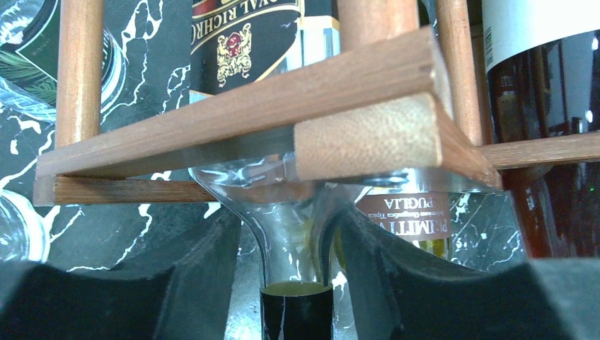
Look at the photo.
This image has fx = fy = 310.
[INFO] nearer of pixel (371, 269) and the dark bottle at (552, 98): Pixel (371, 269).
[INFO] Euclidean distance the dark bottle at (552, 98) to the upside-down label at (417, 219): 8.7 centimeters.
[INFO] nearest to cam (pixel (185, 134)|the upside-down label at (417, 219)): Pixel (185, 134).
[INFO] pixel (370, 210) distance to camera: 17.3 centimeters.
[INFO] pixel (185, 134)–pixel (574, 248) distance: 18.2 centimeters.
[INFO] direct distance pixel (351, 44)–pixel (371, 269): 6.4 centimeters.
